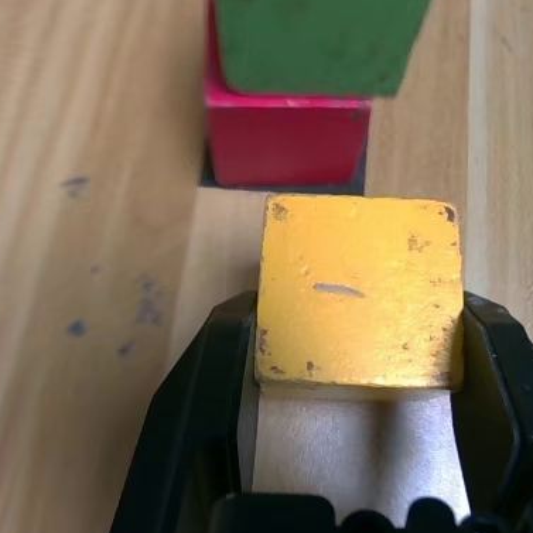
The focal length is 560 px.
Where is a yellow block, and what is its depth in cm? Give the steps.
Position in the image: (362, 296)
Edge pixels: (260, 296), (463, 299)
Apparent span = sqrt((463 - 260)^2 + (299 - 296)^2) = 203 px
Actual span ≈ 4.0 cm
Depth = focal length * actual span / apparent span = 560 * 4.0 / 203 = 11.0 cm
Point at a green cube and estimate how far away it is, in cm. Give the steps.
Position in the image: (318, 19)
Edge pixels: (218, 19), (422, 19)
Apparent span = 422 - 218 = 204 px
Actual span ≈ 3.9 cm
Depth = focal length * actual span / apparent span = 560 * 3.9 / 204 = 10.7 cm
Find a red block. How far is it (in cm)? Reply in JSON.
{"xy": [267, 139], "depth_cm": 14.2}
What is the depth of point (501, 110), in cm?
18.0
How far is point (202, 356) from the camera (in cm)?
9.3
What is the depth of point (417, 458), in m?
0.143
